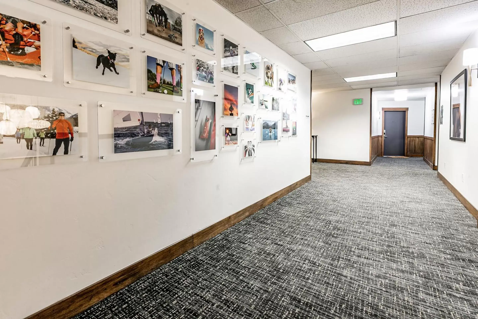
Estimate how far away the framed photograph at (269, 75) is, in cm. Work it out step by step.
Endpoints: (268, 62), (268, 86)
Real size ~ 34.9 cm
Apparent size = 86 - 62 = 24 px
Focal length ~ 260 px
Depth = focal length * real size / apparent size = 260 * 34.9 / 24 = 378.1 cm
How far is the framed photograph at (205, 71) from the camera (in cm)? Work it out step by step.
Endpoints: (194, 56), (215, 86)
Real size ~ 35.1 cm
Apparent size = sqrt((215 - 194)**2 + (86 - 56)**2) = 37 px
Depth = focal length * real size / apparent size = 260 * 35.1 / 37 = 246.6 cm
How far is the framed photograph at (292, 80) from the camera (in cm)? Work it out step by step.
Endpoints: (291, 73), (291, 91)
Real size ~ 29.7 cm
Apparent size = 91 - 73 = 18 px
Depth = focal length * real size / apparent size = 260 * 29.7 / 18 = 429.0 cm
